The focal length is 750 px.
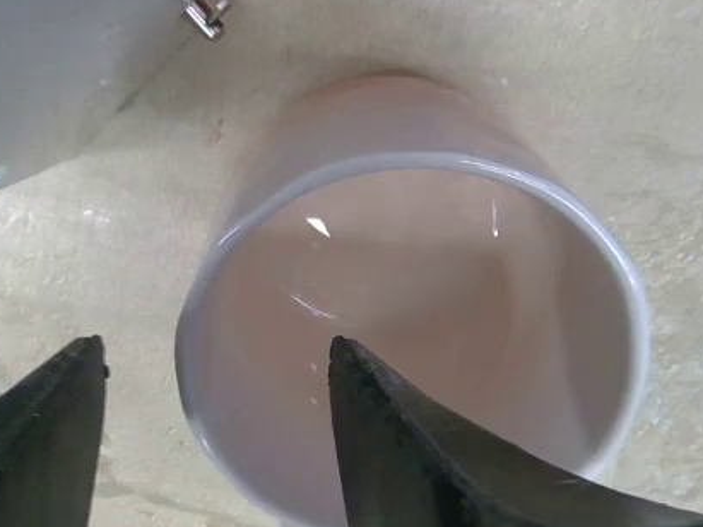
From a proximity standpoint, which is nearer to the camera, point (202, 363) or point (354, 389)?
point (354, 389)

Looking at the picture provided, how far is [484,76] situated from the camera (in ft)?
0.687

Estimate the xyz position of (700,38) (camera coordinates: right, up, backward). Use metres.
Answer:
(0.088, 0.058, -0.209)

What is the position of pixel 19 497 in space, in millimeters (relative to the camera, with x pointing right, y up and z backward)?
(-39, -28, -82)

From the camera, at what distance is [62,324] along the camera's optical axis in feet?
0.772

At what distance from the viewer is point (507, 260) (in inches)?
9.16

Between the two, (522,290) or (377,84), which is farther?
(522,290)

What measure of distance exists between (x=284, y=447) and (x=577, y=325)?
0.068 meters

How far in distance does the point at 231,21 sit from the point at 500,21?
71mm

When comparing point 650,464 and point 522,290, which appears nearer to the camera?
point 522,290

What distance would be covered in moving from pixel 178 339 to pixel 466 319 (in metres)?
0.119

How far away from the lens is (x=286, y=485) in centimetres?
15.9

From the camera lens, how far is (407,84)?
7.89 inches

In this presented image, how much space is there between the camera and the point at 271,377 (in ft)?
0.617

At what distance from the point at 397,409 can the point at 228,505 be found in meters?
0.185

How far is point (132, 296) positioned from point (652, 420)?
0.565 feet

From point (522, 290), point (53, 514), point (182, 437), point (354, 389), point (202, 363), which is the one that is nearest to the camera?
point (53, 514)

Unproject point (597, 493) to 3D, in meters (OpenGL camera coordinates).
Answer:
(0.024, -0.023, -0.079)

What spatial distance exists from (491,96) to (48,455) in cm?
15.7

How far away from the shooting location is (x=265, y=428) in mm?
167

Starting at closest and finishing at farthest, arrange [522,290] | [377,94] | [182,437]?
[377,94]
[522,290]
[182,437]

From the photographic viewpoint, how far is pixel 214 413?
15.1 centimetres

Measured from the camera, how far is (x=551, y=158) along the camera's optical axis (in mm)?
220
